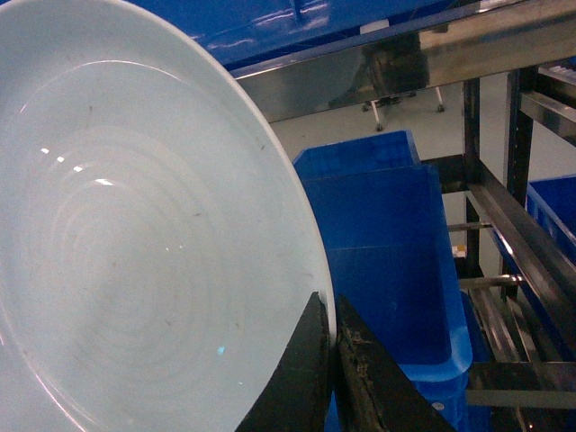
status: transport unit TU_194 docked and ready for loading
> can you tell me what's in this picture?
a large white rounded object fills the left side next to a black gripper tip, with plastic bins and a metal frame behind it.
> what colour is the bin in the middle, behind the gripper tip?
the bin is blue.
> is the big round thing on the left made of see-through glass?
no, it's opaque white
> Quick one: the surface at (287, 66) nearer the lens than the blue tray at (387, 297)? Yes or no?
yes
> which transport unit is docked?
the docked transport unit is TU_194.
